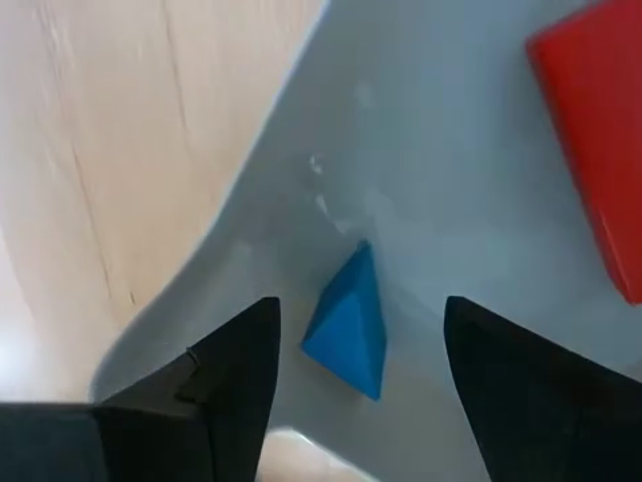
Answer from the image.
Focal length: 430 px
Question: farther from camera: the grey tray @ (x=448, y=147) than the surface at (x=220, y=339)?
Answer: Yep.

Question: farther from camera: the surface at (x=336, y=78) than the surface at (x=570, y=379)?
Answer: Yep.

Question: What's the camera's distance to the darker blue block @ (x=349, y=322)? Give it in inches. Digits only.
Answer: 6

Question: does the surface at (x=401, y=256) sit further than 10 in away from the lens
Answer: Nope.

Question: please estimate depth for the surface at (x=348, y=209)
Give it in inches. Digits only.
Answer: 6

Question: How far off is the grey tray @ (x=448, y=147) from the surface at (x=570, y=379)? Give it in inches. Digits only.
Answer: 4

